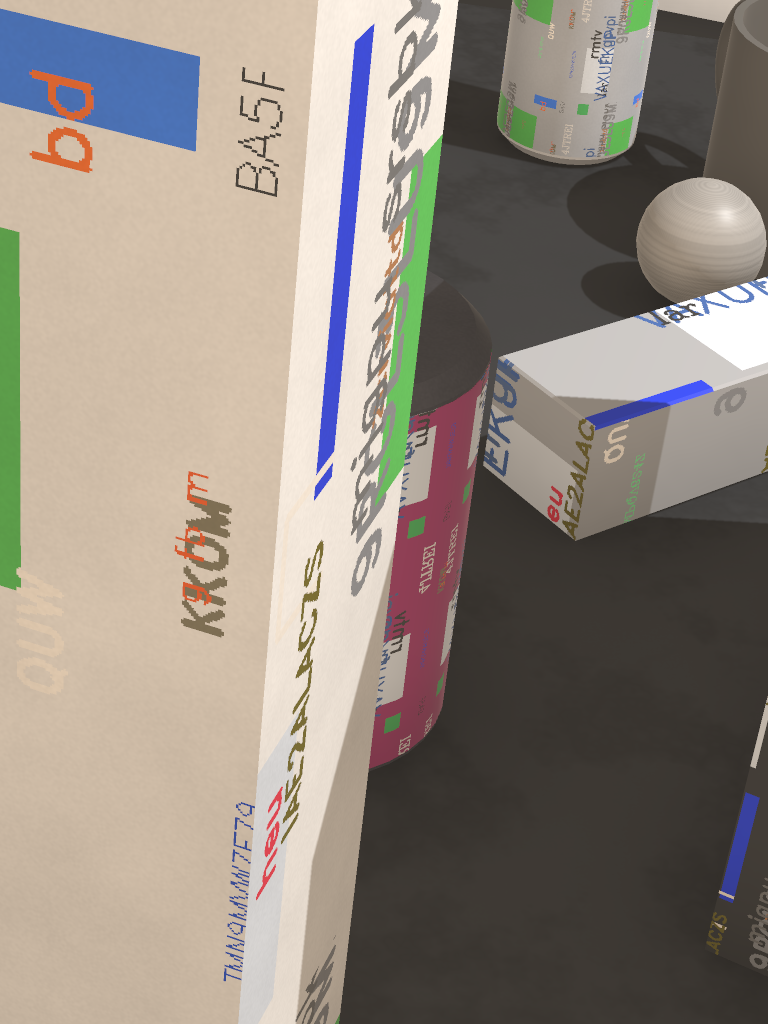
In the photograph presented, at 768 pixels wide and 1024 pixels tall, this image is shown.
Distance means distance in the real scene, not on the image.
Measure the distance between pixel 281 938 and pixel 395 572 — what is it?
5.58 inches

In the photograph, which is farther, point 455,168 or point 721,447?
point 455,168

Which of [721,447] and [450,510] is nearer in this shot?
[450,510]

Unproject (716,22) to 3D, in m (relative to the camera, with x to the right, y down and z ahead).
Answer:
(0.464, -0.683, 3.052)

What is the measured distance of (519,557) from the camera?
1.996 ft

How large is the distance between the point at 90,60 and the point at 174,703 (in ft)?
0.320

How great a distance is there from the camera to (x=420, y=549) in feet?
1.612

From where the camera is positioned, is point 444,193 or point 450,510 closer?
point 450,510

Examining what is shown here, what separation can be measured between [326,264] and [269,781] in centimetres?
8.5

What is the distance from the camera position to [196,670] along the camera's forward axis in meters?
0.313

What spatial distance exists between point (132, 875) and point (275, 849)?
0.023m

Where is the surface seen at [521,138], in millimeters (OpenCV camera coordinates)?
(51, -139, 814)

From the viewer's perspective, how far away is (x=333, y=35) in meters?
0.260

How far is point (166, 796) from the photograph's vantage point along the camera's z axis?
1.077 feet

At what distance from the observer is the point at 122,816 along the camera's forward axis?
334 millimetres

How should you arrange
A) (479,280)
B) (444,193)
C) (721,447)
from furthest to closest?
(444,193), (479,280), (721,447)

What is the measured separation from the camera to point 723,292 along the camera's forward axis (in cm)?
66.4

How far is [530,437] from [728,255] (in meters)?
0.128

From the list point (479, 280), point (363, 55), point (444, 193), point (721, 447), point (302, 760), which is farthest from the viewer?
point (444, 193)

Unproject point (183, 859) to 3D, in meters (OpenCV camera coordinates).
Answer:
(-0.031, 0.053, 0.334)

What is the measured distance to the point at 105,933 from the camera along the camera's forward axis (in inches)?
13.76

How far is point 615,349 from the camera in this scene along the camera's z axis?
2.067 ft

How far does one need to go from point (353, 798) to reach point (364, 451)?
0.083 metres
